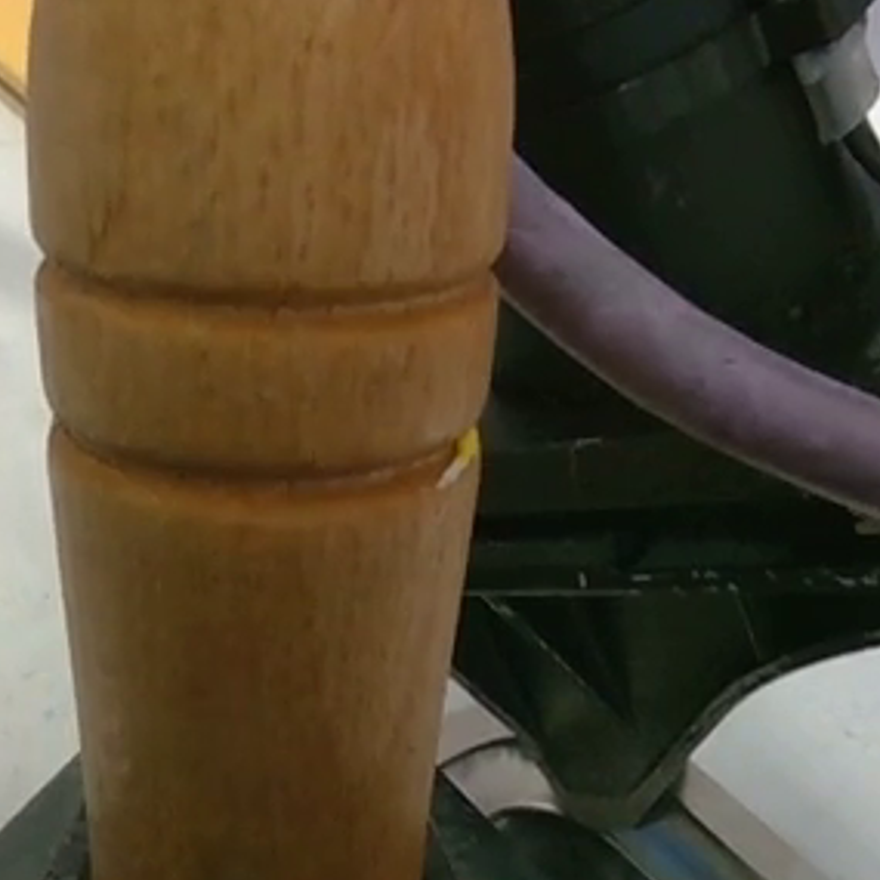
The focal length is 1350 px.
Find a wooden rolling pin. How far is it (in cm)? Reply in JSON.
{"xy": [273, 54], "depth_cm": 7.3}
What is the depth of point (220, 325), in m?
0.078
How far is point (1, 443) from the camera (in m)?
0.347
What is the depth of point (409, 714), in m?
0.097
